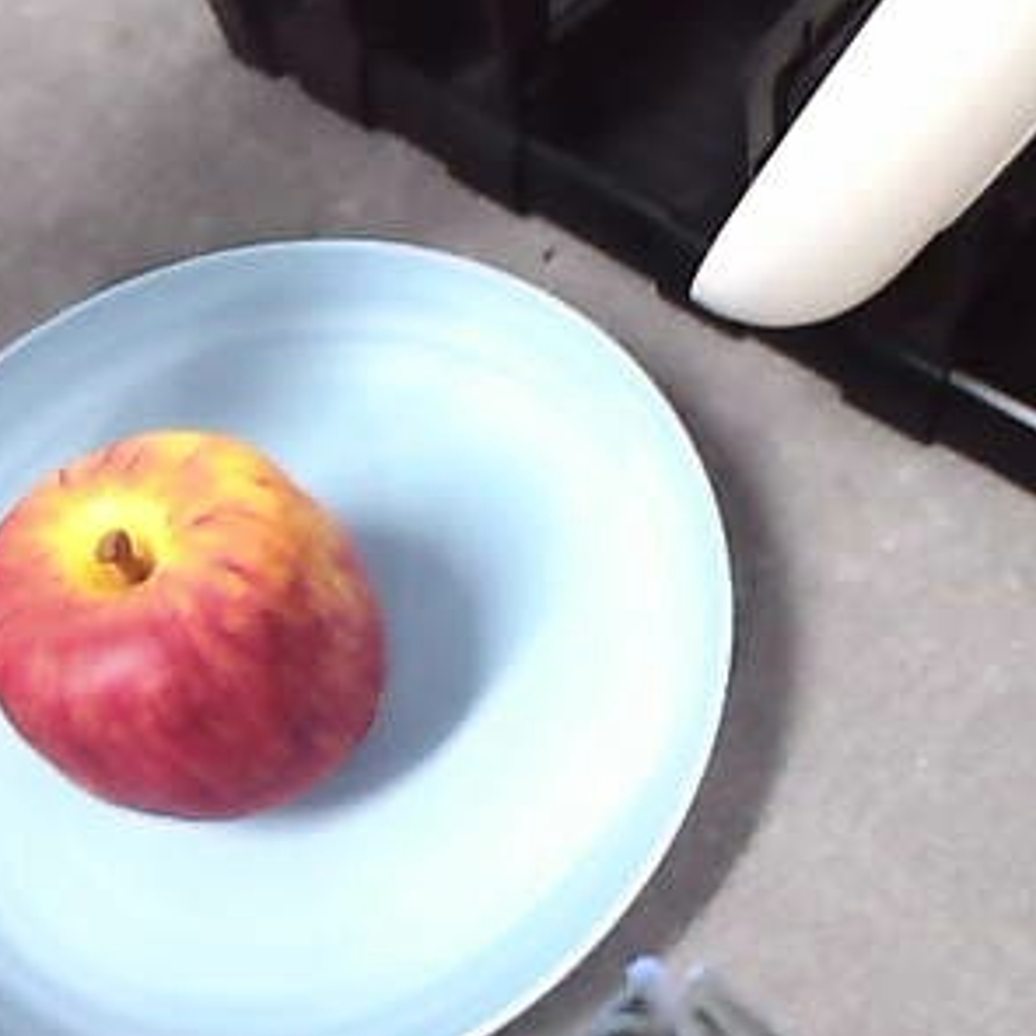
the apple_width = 0.075 meters
more remote of the blue plate and the apple = the blue plate
d(the apple near (176, 617), the blue plate near (106, 964)) = 0.087 meters
